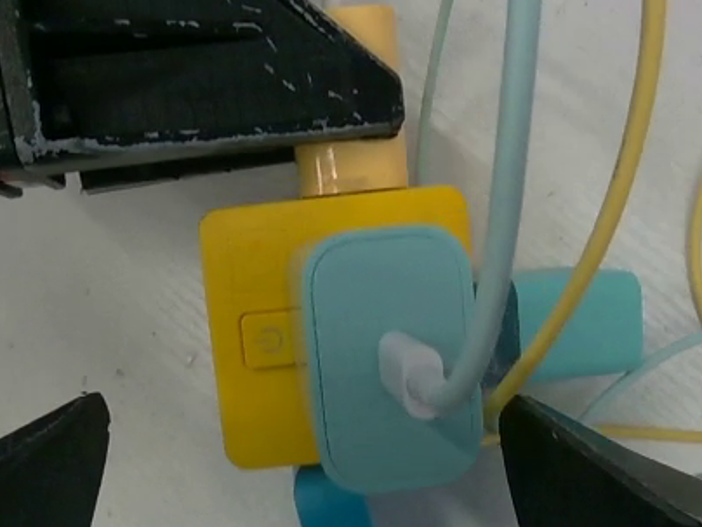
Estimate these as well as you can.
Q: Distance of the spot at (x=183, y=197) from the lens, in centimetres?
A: Looks like 24 cm.
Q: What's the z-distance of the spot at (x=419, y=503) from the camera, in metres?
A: Around 0.21 m.
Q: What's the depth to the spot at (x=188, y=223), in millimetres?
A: Its depth is about 243 mm.
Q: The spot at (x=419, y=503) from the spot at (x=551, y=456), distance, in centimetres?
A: 10 cm or so.
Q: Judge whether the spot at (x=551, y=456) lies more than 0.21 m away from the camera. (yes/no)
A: No
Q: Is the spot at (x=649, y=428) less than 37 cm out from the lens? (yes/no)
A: Yes
